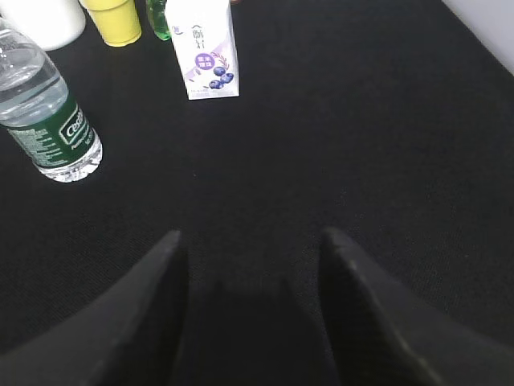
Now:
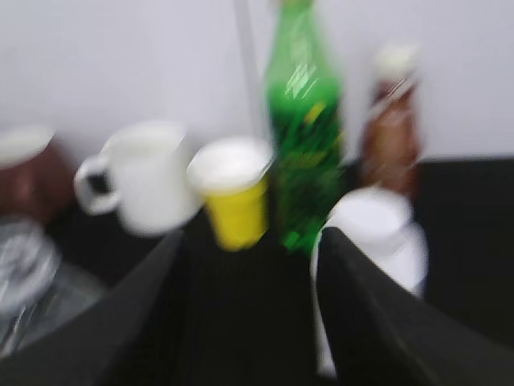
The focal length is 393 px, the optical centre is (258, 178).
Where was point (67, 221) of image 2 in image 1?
out of view
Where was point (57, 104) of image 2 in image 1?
out of view
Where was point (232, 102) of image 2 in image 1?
out of view
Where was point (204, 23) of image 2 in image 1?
out of view
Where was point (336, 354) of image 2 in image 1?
on the gripper
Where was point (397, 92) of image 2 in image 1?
out of view
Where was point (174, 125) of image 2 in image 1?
out of view
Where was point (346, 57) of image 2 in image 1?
out of view
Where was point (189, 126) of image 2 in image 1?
out of view
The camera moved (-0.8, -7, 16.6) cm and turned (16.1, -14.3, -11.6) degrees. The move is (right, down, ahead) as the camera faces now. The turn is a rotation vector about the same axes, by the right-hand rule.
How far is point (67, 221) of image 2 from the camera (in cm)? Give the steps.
Match in image 1: out of view, so can't triangulate
Depth by eye ≈ 51.2 cm
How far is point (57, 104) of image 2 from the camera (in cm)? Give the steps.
Match in image 1: out of view, so can't triangulate
Depth by eye ≈ 57.0 cm
